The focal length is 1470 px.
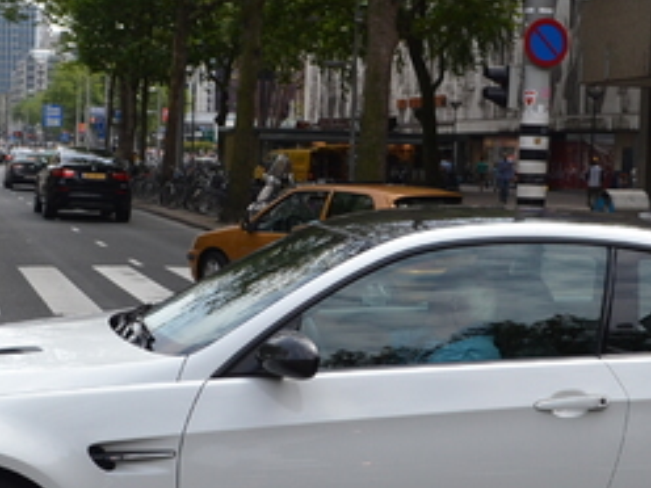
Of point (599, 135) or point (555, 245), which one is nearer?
point (555, 245)

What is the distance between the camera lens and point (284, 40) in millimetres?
45079

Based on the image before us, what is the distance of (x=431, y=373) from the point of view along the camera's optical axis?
4.39 metres

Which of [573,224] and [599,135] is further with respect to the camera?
[599,135]

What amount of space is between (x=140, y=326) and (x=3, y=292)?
38.8 feet

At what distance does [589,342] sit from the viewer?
460 centimetres

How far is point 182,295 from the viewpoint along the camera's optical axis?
5.32 m

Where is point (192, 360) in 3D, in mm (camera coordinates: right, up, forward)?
(-390, -345, 4341)

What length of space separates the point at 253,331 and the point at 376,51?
823 inches

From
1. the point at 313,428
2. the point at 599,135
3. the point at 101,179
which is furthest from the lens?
the point at 599,135

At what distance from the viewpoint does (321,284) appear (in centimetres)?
450

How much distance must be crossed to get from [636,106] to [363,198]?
118 feet

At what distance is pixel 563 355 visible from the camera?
4.56m

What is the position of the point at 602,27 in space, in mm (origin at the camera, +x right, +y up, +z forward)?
(7194, 5619, 38225)

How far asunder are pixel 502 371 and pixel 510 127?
57927mm

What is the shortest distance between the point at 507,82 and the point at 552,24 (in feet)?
26.9

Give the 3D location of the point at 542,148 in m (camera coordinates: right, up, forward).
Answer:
(2.09, 0.92, 14.20)

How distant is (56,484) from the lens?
13.5 ft

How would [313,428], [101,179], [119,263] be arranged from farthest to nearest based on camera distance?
[101,179] → [119,263] → [313,428]

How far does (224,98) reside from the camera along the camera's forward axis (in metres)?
59.0

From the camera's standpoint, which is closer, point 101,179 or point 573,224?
point 573,224

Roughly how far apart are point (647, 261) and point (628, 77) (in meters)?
33.1

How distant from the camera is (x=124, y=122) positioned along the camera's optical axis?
64138mm
